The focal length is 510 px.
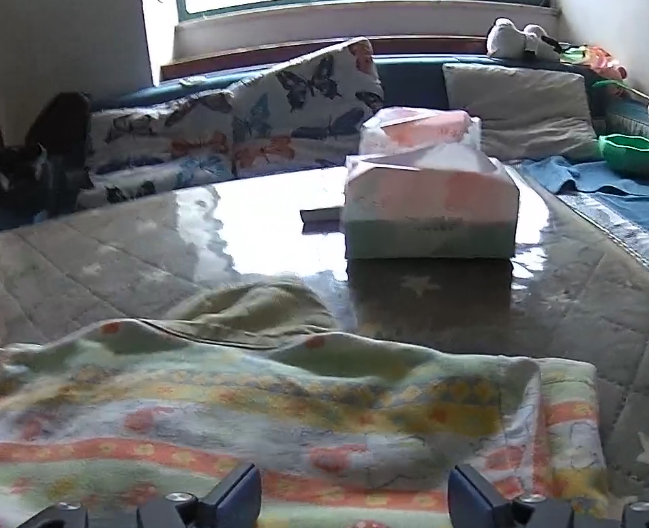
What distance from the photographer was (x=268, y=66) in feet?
6.672

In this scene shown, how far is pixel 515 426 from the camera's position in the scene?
17.4 centimetres

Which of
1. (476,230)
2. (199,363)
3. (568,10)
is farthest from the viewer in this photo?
(568,10)

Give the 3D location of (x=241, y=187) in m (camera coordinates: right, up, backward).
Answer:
(-0.090, 0.084, -0.546)

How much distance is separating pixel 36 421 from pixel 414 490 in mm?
171

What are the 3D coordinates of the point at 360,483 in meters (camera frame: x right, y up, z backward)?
(0.012, -0.076, -0.164)

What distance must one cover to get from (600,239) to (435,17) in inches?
97.21

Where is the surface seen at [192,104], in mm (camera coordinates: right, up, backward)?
(-490, 606, -1792)

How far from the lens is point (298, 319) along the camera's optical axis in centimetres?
26.2

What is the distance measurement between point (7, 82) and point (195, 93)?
0.928m

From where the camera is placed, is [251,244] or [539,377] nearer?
[539,377]

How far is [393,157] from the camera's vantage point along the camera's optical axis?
1.131 ft

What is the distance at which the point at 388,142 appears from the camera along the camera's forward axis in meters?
0.498

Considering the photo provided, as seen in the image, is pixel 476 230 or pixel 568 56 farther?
pixel 568 56

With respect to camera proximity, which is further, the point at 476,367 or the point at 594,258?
the point at 594,258

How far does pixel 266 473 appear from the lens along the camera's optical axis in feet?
0.540

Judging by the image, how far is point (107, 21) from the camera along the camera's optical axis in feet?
5.957

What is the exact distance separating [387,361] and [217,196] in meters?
0.365

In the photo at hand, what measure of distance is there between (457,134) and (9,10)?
221.1cm

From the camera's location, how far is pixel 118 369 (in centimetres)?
22.4

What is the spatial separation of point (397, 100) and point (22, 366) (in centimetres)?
184.6

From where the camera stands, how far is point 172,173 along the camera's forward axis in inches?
66.83

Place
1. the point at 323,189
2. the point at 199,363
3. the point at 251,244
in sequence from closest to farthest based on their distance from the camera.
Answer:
the point at 199,363
the point at 251,244
the point at 323,189
